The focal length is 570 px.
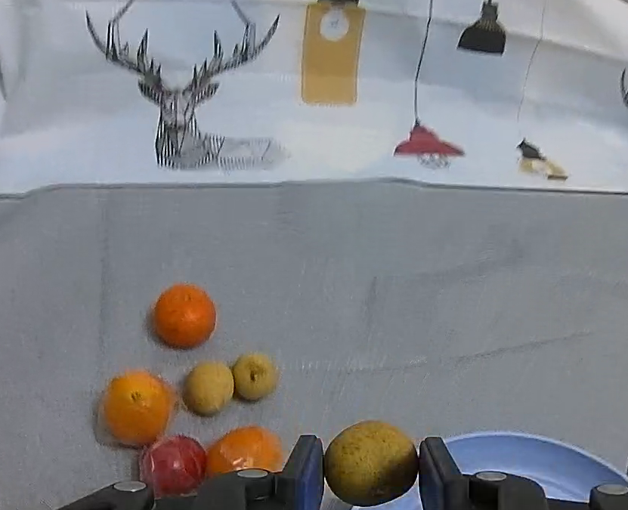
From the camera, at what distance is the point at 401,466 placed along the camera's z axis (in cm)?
13.2

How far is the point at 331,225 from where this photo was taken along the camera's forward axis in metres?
0.451

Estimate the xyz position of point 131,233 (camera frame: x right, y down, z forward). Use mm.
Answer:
(-136, -18, 405)

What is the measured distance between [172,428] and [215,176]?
0.257 metres

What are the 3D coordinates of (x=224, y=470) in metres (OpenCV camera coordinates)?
(-0.042, 0.097, 0.241)

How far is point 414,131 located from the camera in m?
0.593

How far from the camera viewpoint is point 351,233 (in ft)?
1.460

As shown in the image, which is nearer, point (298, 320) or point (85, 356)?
point (85, 356)

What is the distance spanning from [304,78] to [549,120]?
308 mm

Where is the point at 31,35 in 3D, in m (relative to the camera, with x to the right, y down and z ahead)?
(-0.268, -0.211, 0.454)

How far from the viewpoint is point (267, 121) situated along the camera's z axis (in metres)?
0.556

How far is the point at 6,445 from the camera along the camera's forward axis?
0.252 m

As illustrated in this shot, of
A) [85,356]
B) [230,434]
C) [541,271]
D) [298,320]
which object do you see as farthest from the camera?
[541,271]

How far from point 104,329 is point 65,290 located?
0.150ft

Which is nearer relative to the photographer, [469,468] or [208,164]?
[469,468]

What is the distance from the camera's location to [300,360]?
337 mm

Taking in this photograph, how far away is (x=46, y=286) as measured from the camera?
34.6cm

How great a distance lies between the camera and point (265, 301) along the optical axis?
1.222ft

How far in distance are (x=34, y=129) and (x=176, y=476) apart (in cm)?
39.5

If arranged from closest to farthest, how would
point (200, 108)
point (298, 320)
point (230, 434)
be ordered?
point (230, 434) < point (298, 320) < point (200, 108)

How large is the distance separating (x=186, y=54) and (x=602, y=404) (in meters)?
0.481

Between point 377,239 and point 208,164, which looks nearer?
point 377,239

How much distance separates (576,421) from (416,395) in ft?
0.358
